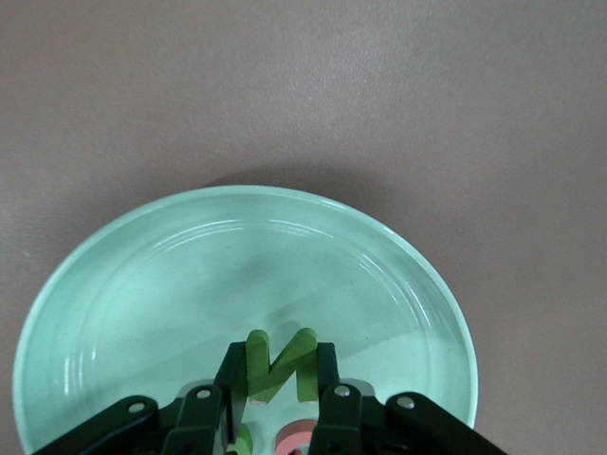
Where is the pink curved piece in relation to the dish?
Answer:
The pink curved piece is on or just above the dish, near the gripper.
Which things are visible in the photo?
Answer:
A plate, a black gripper, green pieces, a pink curved piece and a plain surface.
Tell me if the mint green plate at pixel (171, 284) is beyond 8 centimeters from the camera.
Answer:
Yes.
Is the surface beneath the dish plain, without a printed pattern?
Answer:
Yes, the surface is plain.
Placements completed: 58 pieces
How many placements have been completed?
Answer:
58 pieces
